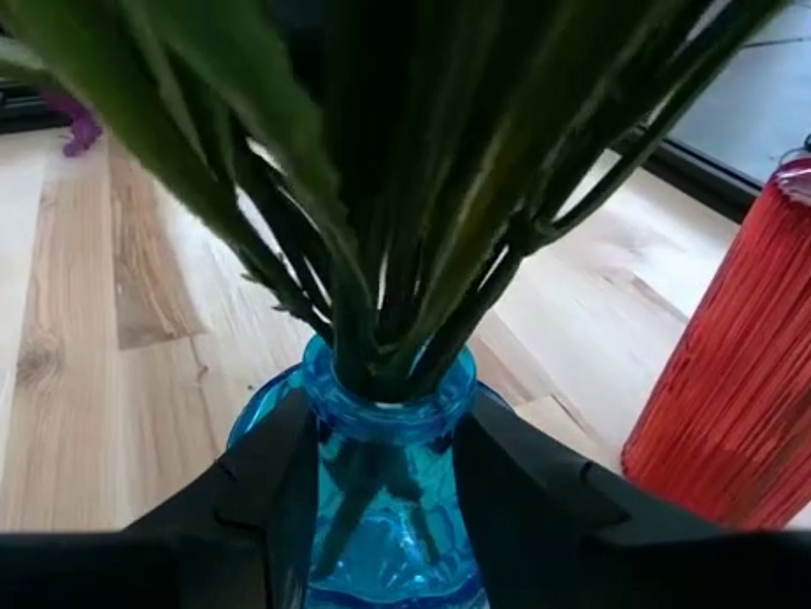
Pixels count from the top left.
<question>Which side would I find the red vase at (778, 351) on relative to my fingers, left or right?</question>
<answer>right</answer>
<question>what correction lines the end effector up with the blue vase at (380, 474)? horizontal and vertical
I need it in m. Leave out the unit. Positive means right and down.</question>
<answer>(-0.002, 0.003)</answer>
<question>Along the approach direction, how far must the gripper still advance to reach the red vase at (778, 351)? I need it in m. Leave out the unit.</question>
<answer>0.036</answer>
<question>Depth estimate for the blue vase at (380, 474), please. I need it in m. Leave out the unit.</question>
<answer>0.098</answer>
